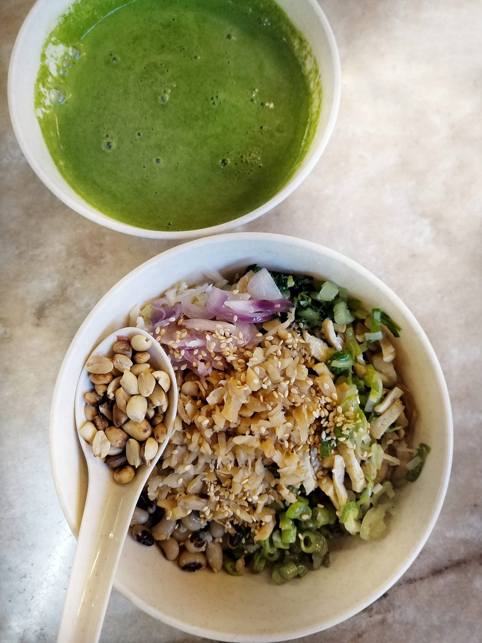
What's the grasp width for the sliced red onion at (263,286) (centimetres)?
Somewhere near 1.2 cm.
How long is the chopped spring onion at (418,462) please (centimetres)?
Maybe 1.8 cm.
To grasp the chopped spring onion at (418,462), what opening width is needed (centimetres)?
I'd put it at 0.6 cm.
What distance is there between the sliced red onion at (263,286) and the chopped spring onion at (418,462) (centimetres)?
They're about 10.5 cm apart.
